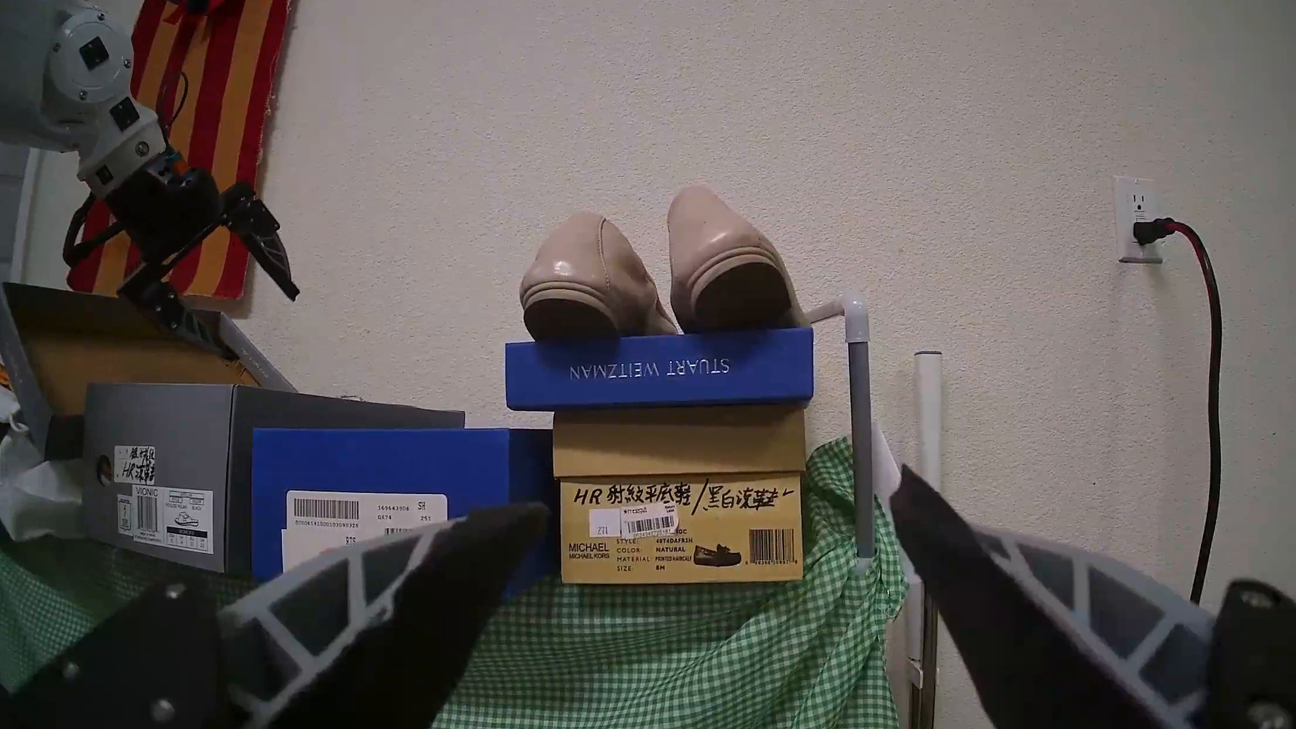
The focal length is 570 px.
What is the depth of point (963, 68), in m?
0.677
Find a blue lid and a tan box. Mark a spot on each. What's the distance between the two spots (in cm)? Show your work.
Blue lid: at (657, 369), depth ≈ 29.7 cm
Tan box: at (679, 536), depth ≈ 32.3 cm
Offset in the image plane ≈ 9.6 cm
Depth offset = 32.3 - 29.7 = 2.6 cm
Straight-line distance = √(offset in the image plane² + depth offset²) = √(9.6² + 2.6²) = 9.9 cm
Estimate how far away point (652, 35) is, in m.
0.675
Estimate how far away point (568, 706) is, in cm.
34.8
